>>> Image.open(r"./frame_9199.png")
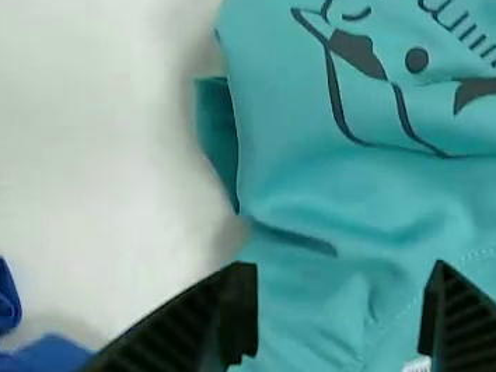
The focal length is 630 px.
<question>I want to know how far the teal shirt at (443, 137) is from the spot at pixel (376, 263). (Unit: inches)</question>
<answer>About 2.2 inches.</answer>
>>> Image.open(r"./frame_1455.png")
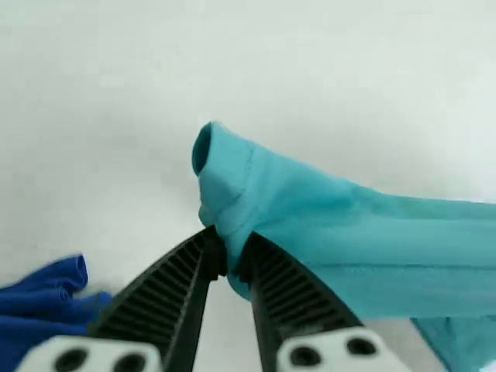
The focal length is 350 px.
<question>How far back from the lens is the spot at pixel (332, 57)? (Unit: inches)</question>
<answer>About 14.3 inches.</answer>
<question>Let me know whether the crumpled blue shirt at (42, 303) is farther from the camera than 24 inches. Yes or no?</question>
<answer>No.</answer>
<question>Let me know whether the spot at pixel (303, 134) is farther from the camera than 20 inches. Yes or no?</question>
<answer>No.</answer>
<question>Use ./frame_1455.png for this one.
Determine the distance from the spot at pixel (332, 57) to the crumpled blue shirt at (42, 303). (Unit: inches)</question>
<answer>About 13.8 inches.</answer>
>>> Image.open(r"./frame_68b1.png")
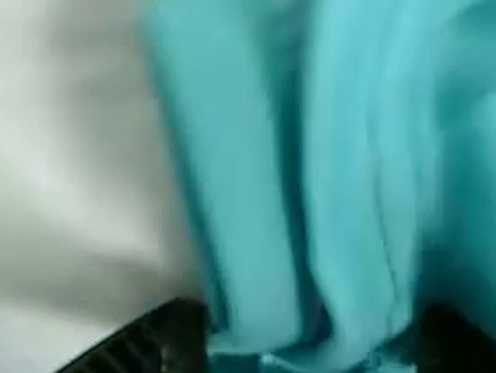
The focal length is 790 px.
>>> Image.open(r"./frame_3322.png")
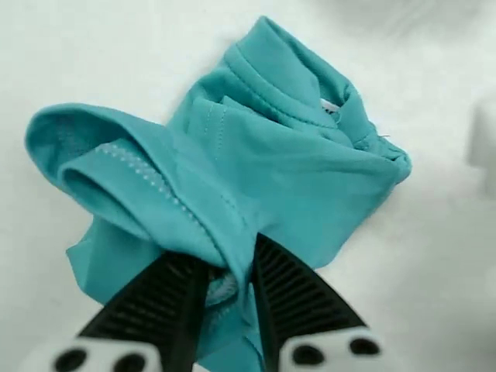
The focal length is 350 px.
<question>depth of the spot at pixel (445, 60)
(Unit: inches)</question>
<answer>About 7.1 inches.</answer>
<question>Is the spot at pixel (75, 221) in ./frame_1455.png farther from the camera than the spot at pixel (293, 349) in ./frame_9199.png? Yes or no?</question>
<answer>Yes.</answer>
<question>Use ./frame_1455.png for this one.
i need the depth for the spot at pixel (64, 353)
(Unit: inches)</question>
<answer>About 2.8 inches.</answer>
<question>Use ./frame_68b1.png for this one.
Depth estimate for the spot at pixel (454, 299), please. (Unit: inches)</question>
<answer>About 4.9 inches.</answer>
